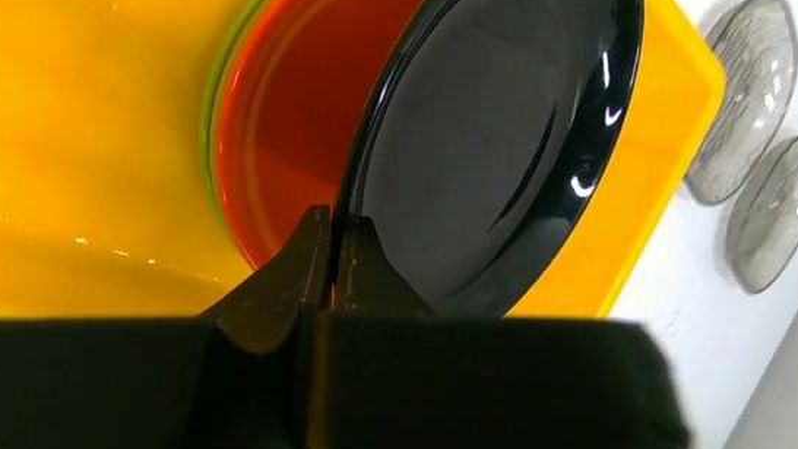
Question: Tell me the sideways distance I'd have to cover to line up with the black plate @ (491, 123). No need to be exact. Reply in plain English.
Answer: 5 centimeters to the right to line up with the black plate.

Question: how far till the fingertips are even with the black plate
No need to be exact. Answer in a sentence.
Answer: I'd say 5 centimeters.

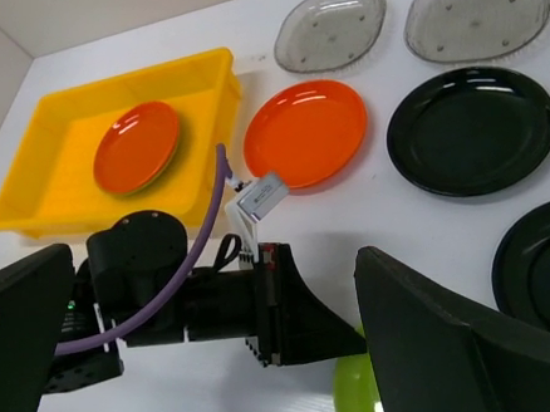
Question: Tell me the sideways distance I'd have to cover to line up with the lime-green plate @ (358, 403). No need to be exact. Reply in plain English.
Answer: 11 centimeters to the right to line up with the lime-green plate @ (358, 403).

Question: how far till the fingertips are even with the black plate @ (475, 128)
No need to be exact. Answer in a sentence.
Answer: I'd say 28 centimeters.

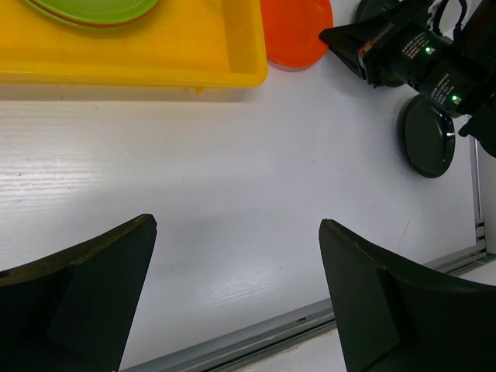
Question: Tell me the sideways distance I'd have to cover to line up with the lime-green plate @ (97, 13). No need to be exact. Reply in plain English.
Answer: 14 centimeters to the left to line up with the lime-green plate @ (97, 13).

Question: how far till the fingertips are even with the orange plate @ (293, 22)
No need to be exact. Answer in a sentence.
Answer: I'd say 35 centimeters.

